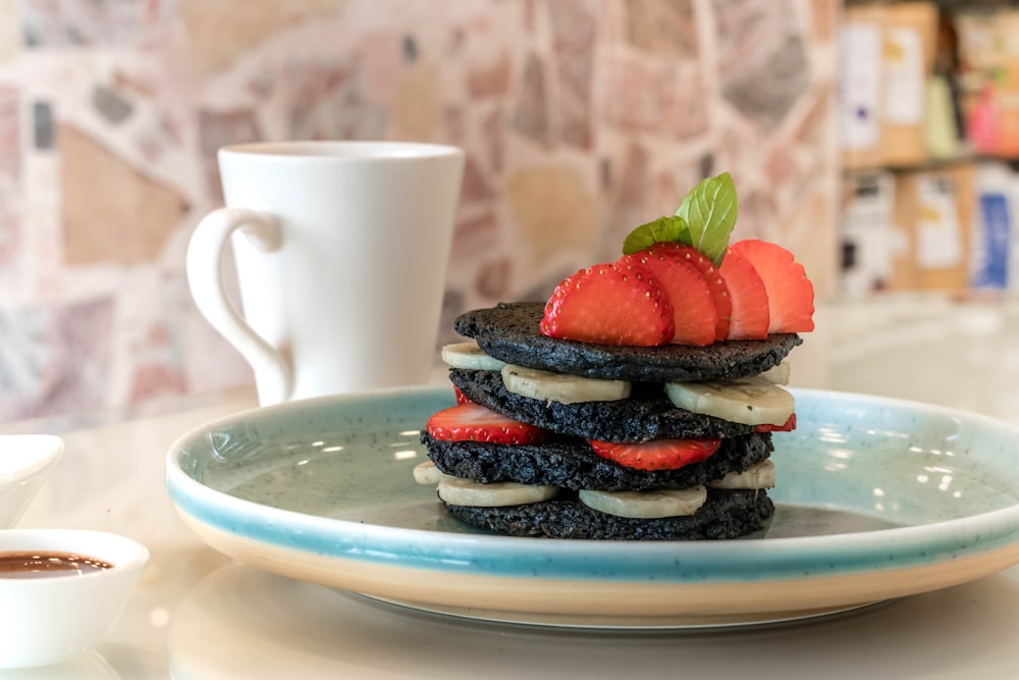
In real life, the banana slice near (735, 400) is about 36 mm long.
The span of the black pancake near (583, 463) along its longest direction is 94 mm.
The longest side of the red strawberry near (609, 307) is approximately 35 mm.
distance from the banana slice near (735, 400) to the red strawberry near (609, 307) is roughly 44 mm
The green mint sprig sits 608 mm from the camera.
